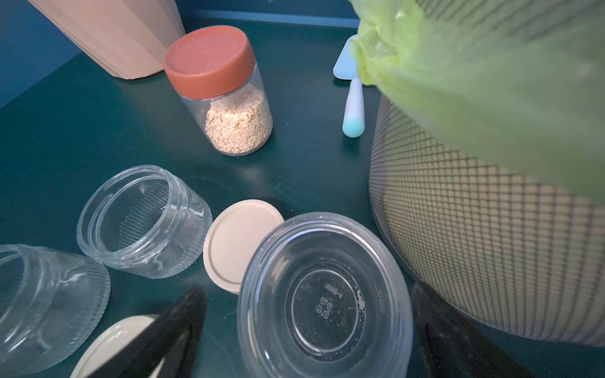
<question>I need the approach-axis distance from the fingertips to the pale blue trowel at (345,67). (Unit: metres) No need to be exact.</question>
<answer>Close to 0.31m.</answer>
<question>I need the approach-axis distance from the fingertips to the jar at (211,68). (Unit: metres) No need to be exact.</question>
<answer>Close to 0.14m.</answer>
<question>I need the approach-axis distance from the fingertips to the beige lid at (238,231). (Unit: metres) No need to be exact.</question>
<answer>Close to 0.10m.</answer>
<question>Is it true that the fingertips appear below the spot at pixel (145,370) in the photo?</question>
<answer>No.</answer>
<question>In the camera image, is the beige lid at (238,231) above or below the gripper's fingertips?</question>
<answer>The beige lid at (238,231) appears above the gripper's fingertips in the camera image.</answer>
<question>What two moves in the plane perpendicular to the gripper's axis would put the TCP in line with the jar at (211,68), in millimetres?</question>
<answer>Move the gripper 80mm left and 84mm up.</answer>
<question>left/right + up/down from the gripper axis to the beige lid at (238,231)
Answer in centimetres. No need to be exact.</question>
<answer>Go 6cm left and 5cm down.</answer>
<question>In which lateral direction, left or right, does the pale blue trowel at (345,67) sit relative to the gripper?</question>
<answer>The answer is right.</answer>
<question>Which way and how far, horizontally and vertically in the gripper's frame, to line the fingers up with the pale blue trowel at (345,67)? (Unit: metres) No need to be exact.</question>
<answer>The gripper should go 0.06m right and 0.08m up.</answer>
